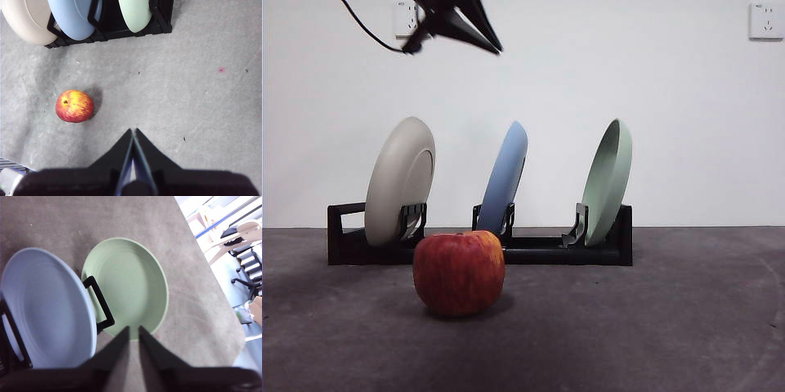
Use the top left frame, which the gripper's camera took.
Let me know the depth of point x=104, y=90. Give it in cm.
43
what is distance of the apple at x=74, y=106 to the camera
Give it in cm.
38
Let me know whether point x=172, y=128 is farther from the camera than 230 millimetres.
Yes.
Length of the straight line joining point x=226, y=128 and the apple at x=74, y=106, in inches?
11
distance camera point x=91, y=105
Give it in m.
0.41
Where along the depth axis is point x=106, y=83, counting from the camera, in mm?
430
